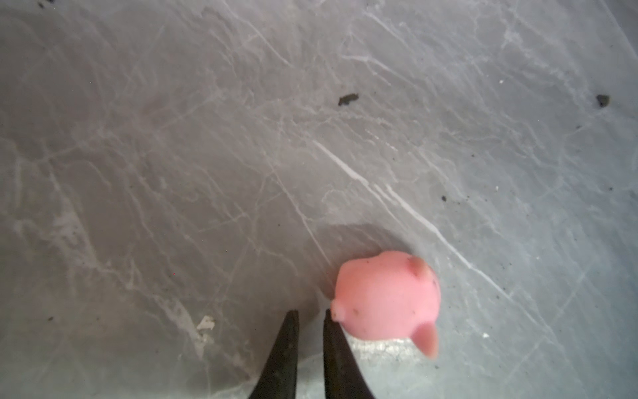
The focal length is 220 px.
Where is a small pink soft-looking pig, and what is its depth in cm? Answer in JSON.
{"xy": [386, 302], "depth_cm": 8.1}
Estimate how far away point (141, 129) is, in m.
0.099
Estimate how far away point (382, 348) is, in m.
0.107
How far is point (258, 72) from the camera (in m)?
0.104
